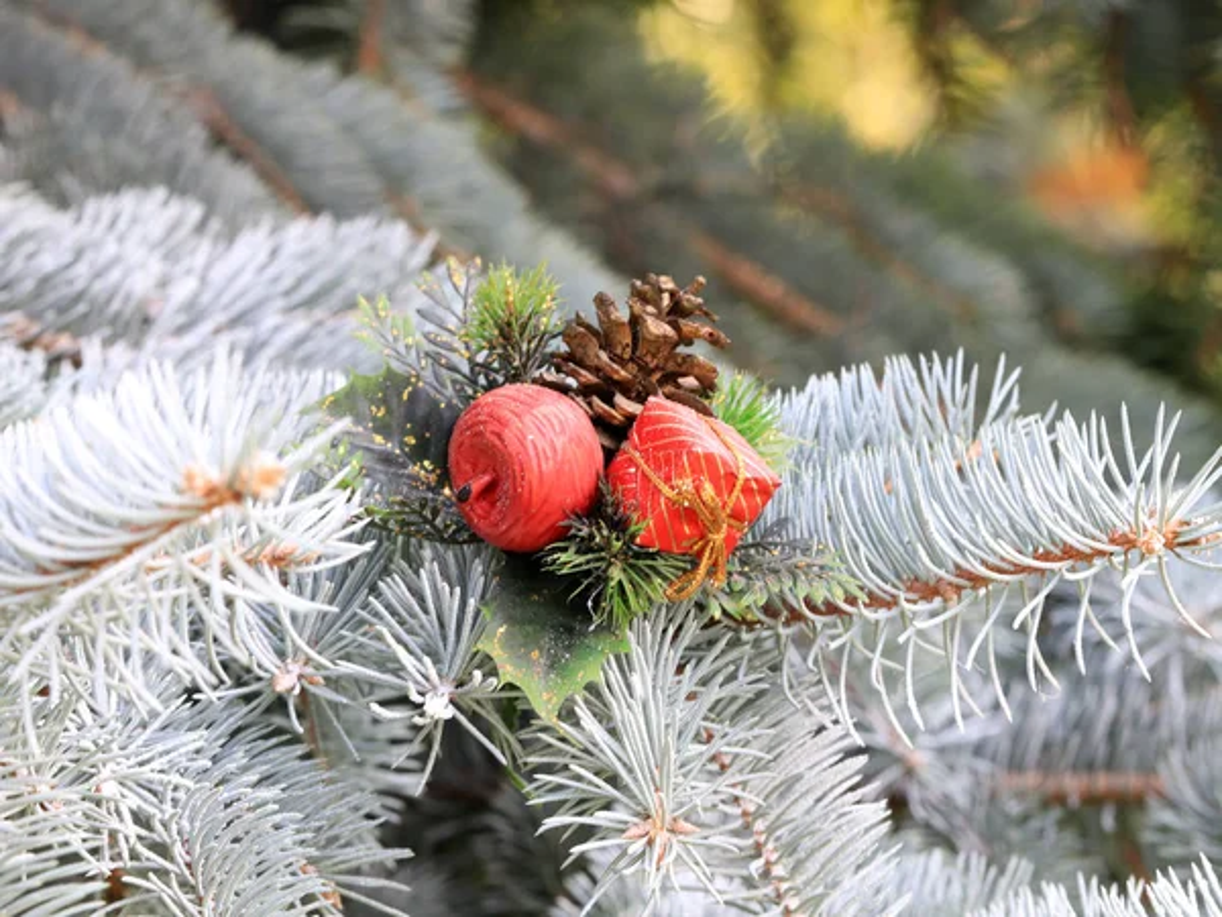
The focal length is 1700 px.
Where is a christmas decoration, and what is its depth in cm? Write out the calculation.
Position in the image: (550, 461)
Edge pixels: (367, 335), (803, 604)
Size in the image = √((803 − 367)² + (604 − 335)²) = 512 px
Actual size ≈ 8.2 cm
Depth = focal length × actual size ÷ size in the image = 1700 × 8.2 ÷ 512 = 27.2 cm
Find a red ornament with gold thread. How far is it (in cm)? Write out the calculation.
Position in the image: (691, 488)
Edge pixels: (654, 398), (724, 581)
Size in the image = √((724 − 654)² + (581 − 398)²) = 196 px
Actual size ≈ 3.1 cm
Depth = focal length × actual size ÷ size in the image = 1700 × 3.1 ÷ 196 = 26.9 cm
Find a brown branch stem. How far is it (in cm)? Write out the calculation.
Position in the image: (994, 575)
Edge pixels: (742, 624), (1210, 538)
Size in the image = √((1210 − 742)² + (624 − 538)²) = 476 px
Actual size ≈ 7.6 cm
Depth = focal length × actual size ÷ size in the image = 1700 × 7.6 ÷ 476 = 27.1 cm
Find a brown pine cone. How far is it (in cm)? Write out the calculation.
Position in the image: (638, 355)
Edge pixels: (571, 396), (711, 312)
Size in the image = √((711 − 571)² + (396 − 312)²) = 163 px
Actual size ≈ 2.7 cm
Depth = focal length × actual size ÷ size in the image = 1700 × 2.7 ÷ 163 = 28.2 cm
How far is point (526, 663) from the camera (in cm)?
25.8
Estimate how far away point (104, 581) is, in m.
0.216
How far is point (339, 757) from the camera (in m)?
0.304
